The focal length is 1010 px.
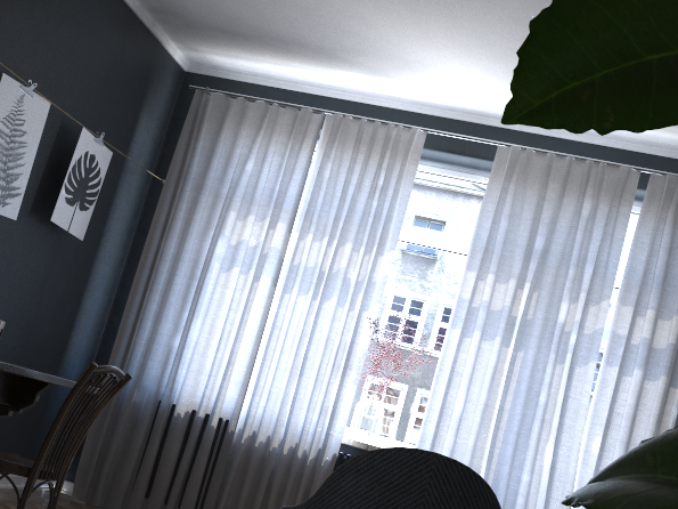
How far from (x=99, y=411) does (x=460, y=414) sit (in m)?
2.68

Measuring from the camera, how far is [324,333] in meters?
6.13

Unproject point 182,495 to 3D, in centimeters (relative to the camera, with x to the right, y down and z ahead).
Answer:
(-95, 147, 609)

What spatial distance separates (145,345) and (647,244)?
3.09 meters

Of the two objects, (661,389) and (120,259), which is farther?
(120,259)

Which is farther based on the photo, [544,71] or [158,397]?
[158,397]

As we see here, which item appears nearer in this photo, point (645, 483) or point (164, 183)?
point (645, 483)

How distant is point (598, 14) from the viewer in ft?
2.25

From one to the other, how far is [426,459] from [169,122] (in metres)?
4.94

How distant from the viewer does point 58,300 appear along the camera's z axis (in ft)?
19.8

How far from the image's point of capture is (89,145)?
5783 millimetres

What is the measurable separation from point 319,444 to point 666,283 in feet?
7.16

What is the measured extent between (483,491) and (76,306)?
432 centimetres

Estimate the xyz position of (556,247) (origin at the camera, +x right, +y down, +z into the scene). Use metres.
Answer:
(1.27, -0.04, 5.96)

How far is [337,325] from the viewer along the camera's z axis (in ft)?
19.9

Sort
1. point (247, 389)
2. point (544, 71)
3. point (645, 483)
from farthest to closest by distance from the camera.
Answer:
1. point (247, 389)
2. point (544, 71)
3. point (645, 483)

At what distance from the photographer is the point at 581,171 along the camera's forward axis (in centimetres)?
603

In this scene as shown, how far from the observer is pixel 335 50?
605 centimetres

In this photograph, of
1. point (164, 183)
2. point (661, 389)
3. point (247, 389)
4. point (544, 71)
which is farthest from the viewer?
point (164, 183)

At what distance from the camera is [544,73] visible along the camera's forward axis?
0.72m

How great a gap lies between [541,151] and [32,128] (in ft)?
9.63

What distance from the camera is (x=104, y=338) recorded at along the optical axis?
6625mm

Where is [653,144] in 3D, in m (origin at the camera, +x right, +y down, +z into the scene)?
(1.87, -0.65, 6.14)
